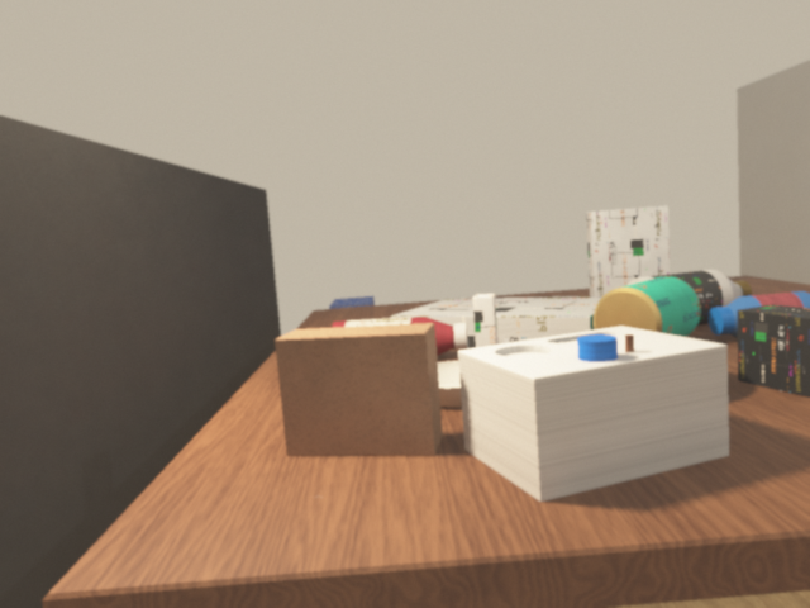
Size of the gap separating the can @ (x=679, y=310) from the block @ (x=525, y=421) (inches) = 7.2
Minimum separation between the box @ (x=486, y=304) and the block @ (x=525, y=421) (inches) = 8.0
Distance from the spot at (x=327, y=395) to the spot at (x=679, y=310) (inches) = 16.2
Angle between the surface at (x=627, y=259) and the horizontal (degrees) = 90
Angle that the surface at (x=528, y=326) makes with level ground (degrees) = 90
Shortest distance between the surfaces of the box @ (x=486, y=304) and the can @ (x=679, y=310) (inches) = 4.0
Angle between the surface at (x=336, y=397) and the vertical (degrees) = 0
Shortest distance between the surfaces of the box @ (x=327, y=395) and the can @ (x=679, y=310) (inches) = 11.1
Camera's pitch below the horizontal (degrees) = 7
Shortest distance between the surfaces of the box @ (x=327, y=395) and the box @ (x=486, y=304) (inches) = 8.5
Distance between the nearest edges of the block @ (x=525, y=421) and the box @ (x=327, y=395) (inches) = 0.8
